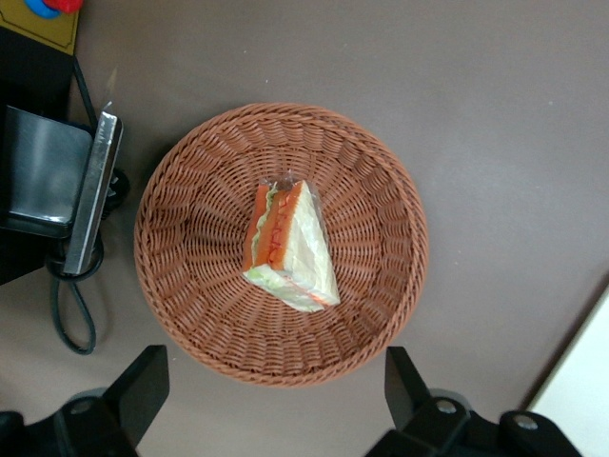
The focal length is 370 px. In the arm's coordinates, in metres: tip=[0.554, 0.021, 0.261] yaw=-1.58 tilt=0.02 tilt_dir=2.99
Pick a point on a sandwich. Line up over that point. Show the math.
Sandwich: pixel (284, 250)
Going straight down, the gripper lands at: (291, 270)
Offset right in the image ≈ -0.005 m
Offset up in the image ≈ 0.014 m
Image right, in the arm's axes = (cos(yaw), sin(yaw)) = (cos(-1.58), sin(-1.58)) = (-0.009, -1.000)
Image up, in the arm's axes = (-sin(yaw), cos(yaw)) = (1.000, -0.009)
Move = offset right * image right + offset up * image up = -0.005 * (-0.009, -1.000) + 0.014 * (1.000, -0.009) = (0.014, 0.005) m
Goal = tip + move = (0.554, 0.021) + (0.014, 0.005) = (0.568, 0.026) m
Length of the move = sqrt(0.014^2 + 0.005^2) = 0.015 m
Lined up before the move (within 0.02 m)? 0.015 < 0.02, so yes
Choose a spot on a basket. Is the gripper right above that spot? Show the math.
Basket: pixel (381, 189)
Going straight down, the gripper lands at: (291, 270)
Offset right in the image ≈ 0.088 m
Offset up in the image ≈ 0.055 m
Image right, in the arm's axes = (cos(yaw), sin(yaw)) = (cos(-1.58), sin(-1.58)) = (-0.009, -1.000)
Image up, in the arm's axes = (-sin(yaw), cos(yaw)) = (1.000, -0.009)
Move = offset right * image right + offset up * image up = 0.088 * (-0.009, -1.000) + 0.055 * (1.000, -0.009) = (0.054, -0.088) m
Goal = tip + move = (0.554, 0.021) + (0.054, -0.088) = (0.608, -0.067) m
Length of the move = sqrt(0.054^2 + (-0.088)^2) = 0.103 m
Lined up (within 0.02 m)? 0.103 >= 0.02, so no
